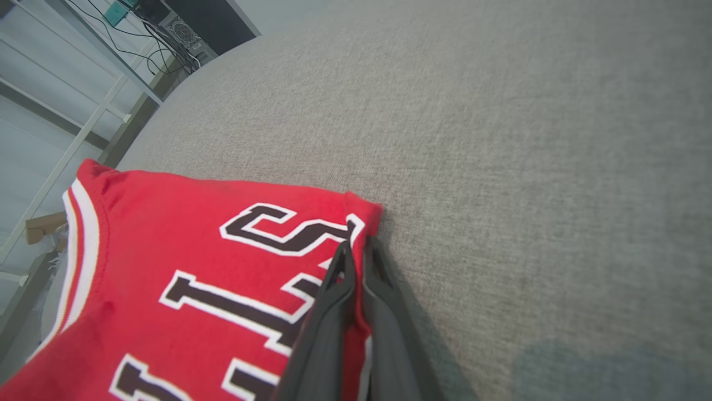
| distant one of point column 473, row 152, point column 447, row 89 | point column 447, row 89 |
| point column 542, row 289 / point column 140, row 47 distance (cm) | 217 |
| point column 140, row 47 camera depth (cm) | 151 |
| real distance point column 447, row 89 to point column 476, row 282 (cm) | 9 |
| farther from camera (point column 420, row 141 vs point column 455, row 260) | point column 420, row 141 |
